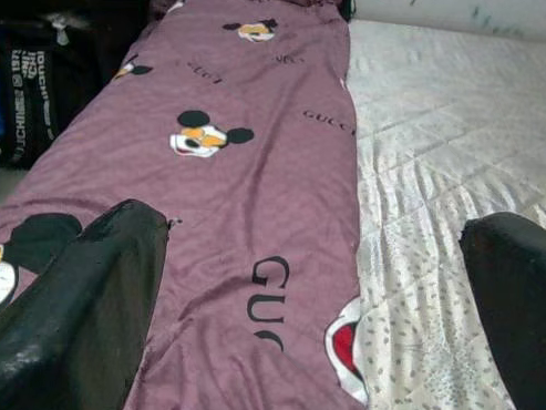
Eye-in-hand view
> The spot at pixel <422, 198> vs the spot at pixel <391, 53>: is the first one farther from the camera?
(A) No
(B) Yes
(A) No
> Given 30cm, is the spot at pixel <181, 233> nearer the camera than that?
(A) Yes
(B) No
(B) No
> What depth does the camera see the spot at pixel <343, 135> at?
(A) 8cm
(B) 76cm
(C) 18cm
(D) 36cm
(B) 76cm
